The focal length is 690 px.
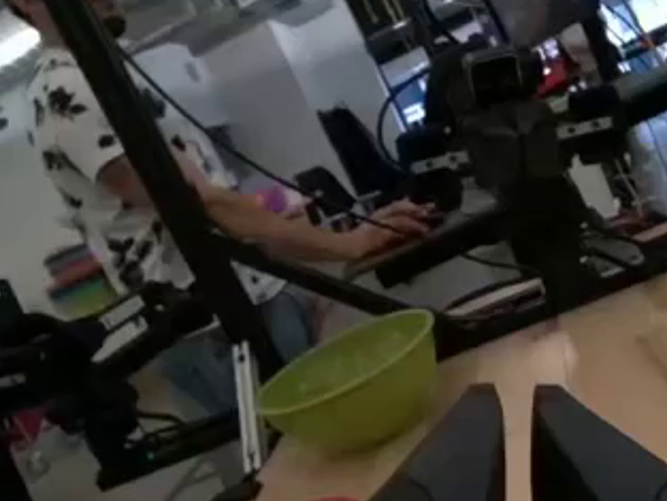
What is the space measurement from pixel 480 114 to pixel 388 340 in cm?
23.9

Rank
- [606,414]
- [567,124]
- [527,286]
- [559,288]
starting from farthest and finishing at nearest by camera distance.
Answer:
[527,286] > [559,288] > [567,124] > [606,414]

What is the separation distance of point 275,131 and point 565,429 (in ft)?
18.04

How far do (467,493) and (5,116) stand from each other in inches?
207.29

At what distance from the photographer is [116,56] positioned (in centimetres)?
79.2

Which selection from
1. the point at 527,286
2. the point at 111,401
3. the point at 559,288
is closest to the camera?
the point at 559,288

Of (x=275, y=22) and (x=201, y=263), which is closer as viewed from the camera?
(x=201, y=263)

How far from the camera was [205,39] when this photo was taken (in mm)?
5411

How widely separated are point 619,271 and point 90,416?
653mm

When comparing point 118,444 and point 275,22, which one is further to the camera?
point 275,22

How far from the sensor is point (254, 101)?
5.48 metres

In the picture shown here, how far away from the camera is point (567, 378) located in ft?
1.89

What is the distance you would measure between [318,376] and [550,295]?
0.868 ft

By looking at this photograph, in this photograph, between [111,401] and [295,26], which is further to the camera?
[295,26]

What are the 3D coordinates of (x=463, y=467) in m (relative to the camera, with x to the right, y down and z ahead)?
(0.014, 0.024, 0.073)

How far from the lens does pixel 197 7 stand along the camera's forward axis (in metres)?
5.18

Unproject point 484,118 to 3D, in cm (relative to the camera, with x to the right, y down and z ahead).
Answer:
(12.6, -10.9, 56.9)

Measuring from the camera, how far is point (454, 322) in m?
0.78

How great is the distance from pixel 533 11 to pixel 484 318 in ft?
2.69

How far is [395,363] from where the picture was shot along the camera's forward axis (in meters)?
0.57

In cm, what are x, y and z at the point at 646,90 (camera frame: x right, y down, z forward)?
(26.3, -13.6, 55.7)

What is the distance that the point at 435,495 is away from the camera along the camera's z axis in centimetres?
6.7

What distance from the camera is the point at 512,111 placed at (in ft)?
1.86
